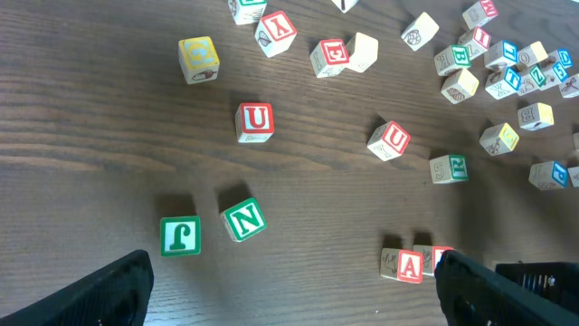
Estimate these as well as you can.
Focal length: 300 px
Looking from the camera, on which side of the cube at x=244, y=218 would you find the red-edged block at x=411, y=258, right or left?
Right
Using column numbers that increase to the right, is the column of the red-edged block at x=411, y=258 the bigger number compared with the cube at x=244, y=218?
Yes
